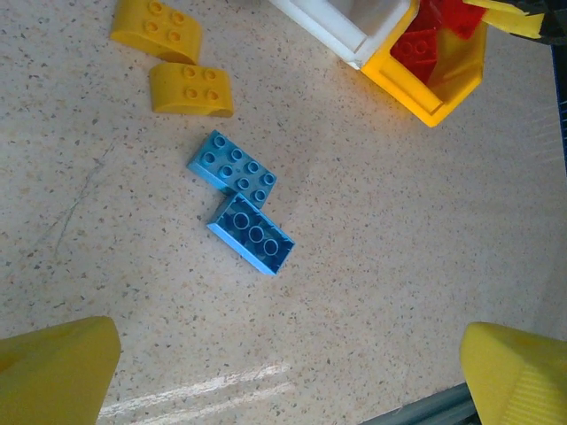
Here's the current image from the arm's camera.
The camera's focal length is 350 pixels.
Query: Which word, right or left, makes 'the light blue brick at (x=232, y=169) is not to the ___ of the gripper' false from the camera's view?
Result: left
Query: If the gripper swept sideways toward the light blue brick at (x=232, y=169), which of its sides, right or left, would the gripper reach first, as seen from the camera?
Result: right
